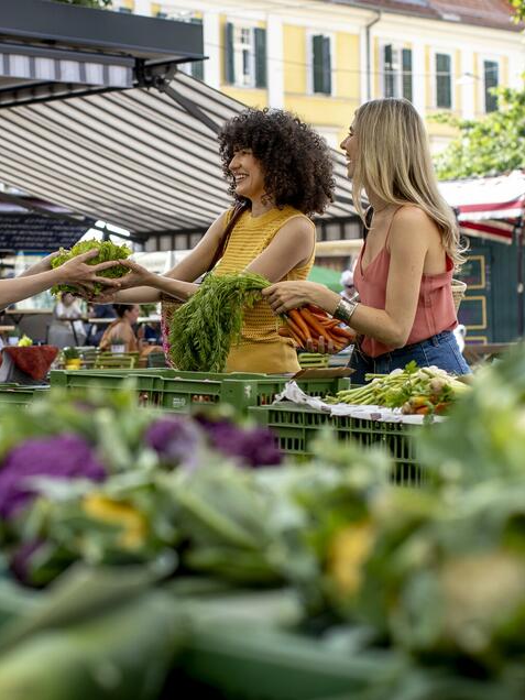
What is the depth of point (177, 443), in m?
1.598
